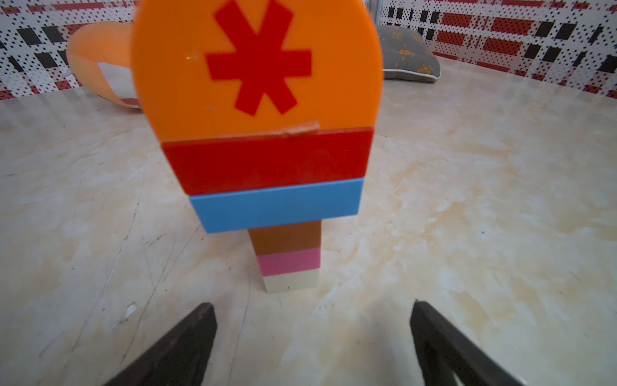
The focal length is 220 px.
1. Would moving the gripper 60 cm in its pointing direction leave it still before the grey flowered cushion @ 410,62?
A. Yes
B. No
B
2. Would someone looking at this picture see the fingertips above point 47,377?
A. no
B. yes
B
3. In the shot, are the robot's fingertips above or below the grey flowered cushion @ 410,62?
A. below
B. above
A
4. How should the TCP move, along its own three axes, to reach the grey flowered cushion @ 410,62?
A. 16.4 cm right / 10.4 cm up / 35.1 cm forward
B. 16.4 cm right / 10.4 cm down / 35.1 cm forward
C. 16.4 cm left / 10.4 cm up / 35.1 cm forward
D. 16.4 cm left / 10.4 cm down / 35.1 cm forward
A
